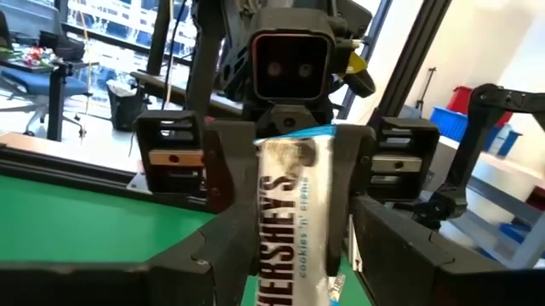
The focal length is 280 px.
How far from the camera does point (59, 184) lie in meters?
0.482

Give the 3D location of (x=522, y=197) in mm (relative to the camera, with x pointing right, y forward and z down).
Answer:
(1961, 2164, 333)

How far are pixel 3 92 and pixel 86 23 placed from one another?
97.7cm

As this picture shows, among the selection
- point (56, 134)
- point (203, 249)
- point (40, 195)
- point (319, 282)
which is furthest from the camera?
point (56, 134)

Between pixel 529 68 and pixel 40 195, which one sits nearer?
pixel 40 195

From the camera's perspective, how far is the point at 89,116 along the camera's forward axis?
2832mm

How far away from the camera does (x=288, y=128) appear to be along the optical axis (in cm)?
17.8

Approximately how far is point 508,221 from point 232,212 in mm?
2966

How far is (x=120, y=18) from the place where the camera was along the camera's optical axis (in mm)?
2712

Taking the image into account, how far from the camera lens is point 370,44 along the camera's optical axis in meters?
3.143

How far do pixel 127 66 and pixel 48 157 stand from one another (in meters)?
2.782

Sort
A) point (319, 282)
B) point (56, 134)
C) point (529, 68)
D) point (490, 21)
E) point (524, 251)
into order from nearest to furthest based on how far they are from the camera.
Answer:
point (319, 282)
point (524, 251)
point (56, 134)
point (529, 68)
point (490, 21)

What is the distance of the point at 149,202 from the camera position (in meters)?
0.516

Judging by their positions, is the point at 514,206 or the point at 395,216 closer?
the point at 395,216

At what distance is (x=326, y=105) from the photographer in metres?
0.185

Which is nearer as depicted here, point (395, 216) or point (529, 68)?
point (395, 216)

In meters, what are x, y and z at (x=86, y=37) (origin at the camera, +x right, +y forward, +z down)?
(-1.884, 2.725, -1.180)

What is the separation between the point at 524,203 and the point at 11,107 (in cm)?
424.3

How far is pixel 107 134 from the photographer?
8.504 ft

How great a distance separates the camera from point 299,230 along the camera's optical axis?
106 millimetres

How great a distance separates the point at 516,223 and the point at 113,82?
3913mm

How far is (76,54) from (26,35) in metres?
0.270

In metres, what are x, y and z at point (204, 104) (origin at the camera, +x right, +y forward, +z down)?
(-0.129, 0.505, -0.093)
